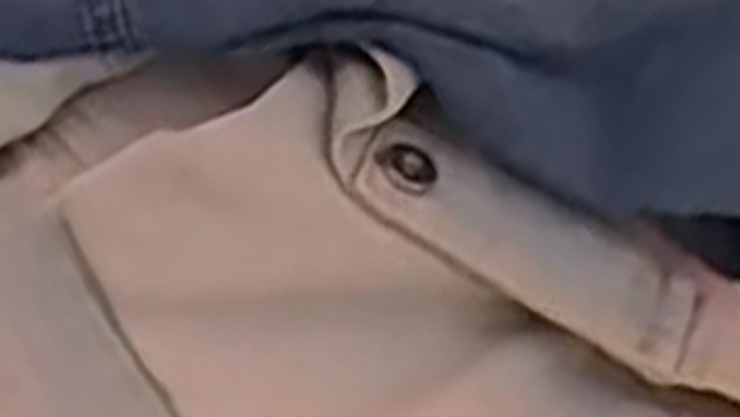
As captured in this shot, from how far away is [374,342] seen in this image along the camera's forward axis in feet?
1.608

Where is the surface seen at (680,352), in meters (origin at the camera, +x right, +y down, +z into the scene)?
(0.085, 0.040, 0.493)

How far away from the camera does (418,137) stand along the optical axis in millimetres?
501

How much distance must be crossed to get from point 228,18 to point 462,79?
69 mm

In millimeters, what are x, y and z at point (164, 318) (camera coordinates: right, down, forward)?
(-57, 30, 480)

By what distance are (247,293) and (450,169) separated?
70 mm

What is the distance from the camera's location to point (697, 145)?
0.487 metres

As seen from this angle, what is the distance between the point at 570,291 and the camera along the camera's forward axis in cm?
50.1

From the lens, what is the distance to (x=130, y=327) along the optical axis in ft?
1.573

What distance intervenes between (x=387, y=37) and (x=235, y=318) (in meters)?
0.088

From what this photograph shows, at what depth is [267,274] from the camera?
48.6 cm

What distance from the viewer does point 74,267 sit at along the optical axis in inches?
19.09

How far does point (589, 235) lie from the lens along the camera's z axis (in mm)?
515

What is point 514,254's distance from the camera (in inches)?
19.86

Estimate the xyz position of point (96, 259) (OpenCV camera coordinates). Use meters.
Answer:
(-0.076, 0.014, 0.479)

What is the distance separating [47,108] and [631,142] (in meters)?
0.166

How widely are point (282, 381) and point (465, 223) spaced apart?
70 mm

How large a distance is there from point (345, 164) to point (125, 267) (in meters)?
0.067
